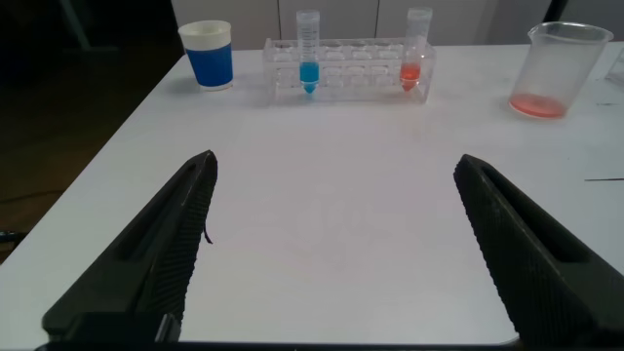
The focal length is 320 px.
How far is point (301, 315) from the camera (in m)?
0.230
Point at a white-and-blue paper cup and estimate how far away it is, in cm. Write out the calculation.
Pixel: (205, 53)
Edges: (204, 20), (207, 89)
Apparent span = √((207 − 204)² + (89 − 20)²) = 69 px
True span ≈ 10.7 cm
Distance = focal length × true span ÷ apparent span = 320 × 10.7 ÷ 69 = 49.6 cm
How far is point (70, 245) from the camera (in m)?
0.281
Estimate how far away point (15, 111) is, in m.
2.104
